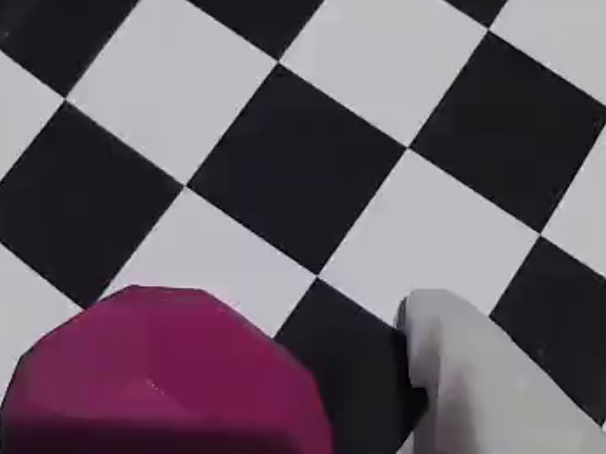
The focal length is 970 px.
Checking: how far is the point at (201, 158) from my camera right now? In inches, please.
around 4.7 in
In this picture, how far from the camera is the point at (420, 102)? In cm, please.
around 12.0 cm
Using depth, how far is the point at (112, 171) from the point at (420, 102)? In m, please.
around 0.040 m
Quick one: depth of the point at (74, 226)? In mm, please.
around 116 mm
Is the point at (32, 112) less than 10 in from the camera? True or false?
true
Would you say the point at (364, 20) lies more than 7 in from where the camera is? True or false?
false
